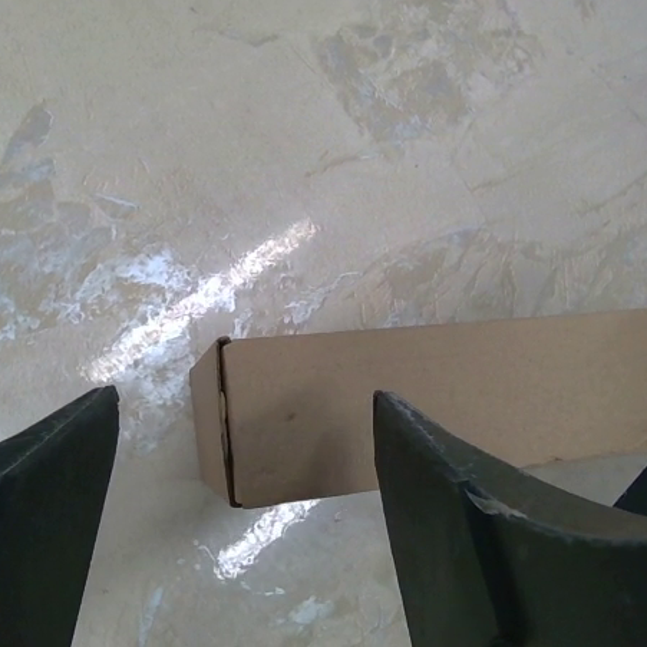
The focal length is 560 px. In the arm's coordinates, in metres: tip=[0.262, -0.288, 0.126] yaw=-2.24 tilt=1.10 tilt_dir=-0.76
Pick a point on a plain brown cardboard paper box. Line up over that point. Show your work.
Plain brown cardboard paper box: at (538, 390)
Going straight down, the gripper lands at: (234, 408)
Error right in the image: about 0.105 m
Error up in the image: about 0.007 m
Image right, in the arm's axes = (cos(yaw), sin(yaw)) = (cos(-2.24), sin(-2.24)) = (-0.620, -0.784)
Image up, in the arm's axes = (-sin(yaw), cos(yaw)) = (0.784, -0.620)
Move = error right * image right + error up * image up = 0.105 * (-0.620, -0.784) + 0.007 * (0.784, -0.620) = (-0.060, -0.087) m
New position = tip + move = (0.262, -0.288) + (-0.060, -0.087) = (0.202, -0.375) m
Distance to move = sqrt((-0.060)^2 + (-0.087)^2) = 0.106 m
Already lined up (within 0.02 m)? 0.106 >= 0.02, so no
